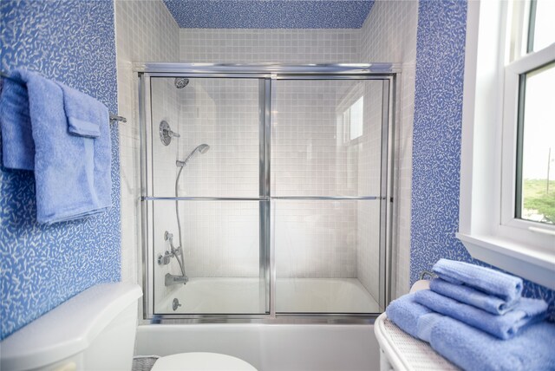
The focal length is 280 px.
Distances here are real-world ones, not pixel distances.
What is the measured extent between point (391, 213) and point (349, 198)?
0.89 ft

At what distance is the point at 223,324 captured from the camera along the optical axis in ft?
5.62

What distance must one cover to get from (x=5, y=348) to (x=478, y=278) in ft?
4.20

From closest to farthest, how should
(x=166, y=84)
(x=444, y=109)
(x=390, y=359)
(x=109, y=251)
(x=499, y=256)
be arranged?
(x=390, y=359) → (x=499, y=256) → (x=444, y=109) → (x=109, y=251) → (x=166, y=84)

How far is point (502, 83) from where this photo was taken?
1.02 m

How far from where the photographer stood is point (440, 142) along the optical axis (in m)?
1.25

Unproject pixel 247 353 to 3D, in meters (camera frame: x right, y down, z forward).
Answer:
(-0.18, 0.99, 1.68)

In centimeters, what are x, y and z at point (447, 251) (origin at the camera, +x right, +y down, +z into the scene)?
(73, 28, 122)

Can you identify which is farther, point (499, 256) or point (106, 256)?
point (106, 256)

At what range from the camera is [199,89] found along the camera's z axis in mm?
1745

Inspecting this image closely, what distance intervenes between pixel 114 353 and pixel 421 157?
157cm

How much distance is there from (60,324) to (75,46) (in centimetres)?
108

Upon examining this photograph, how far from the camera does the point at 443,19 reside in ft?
4.02

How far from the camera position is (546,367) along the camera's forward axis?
1.98 feet

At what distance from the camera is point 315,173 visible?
178 centimetres

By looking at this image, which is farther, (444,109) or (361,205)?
(361,205)

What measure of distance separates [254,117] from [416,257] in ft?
3.96

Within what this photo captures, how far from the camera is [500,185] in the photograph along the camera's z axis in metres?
1.03

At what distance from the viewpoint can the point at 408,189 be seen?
1.58 metres

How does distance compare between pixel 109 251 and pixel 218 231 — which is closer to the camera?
pixel 109 251

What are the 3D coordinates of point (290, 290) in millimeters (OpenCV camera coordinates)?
(87, 679, 1831)

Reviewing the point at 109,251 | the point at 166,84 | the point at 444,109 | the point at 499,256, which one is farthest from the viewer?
the point at 166,84

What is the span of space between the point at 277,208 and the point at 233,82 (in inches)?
32.4
